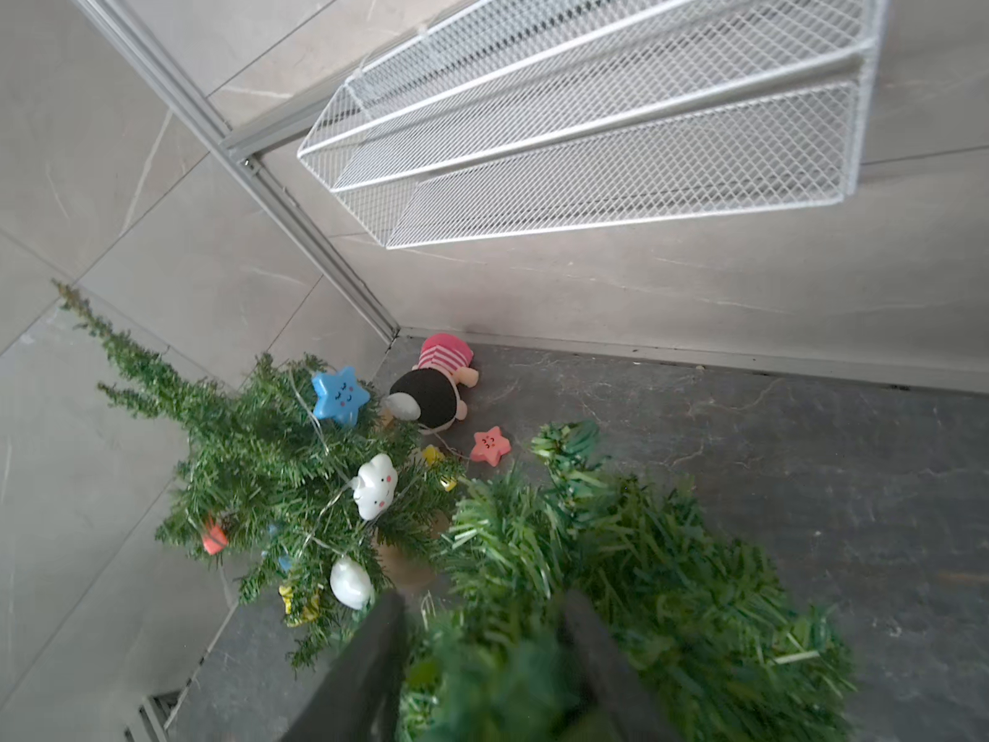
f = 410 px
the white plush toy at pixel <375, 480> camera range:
37 centimetres
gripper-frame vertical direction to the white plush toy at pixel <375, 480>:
Down
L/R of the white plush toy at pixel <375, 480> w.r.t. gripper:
Left
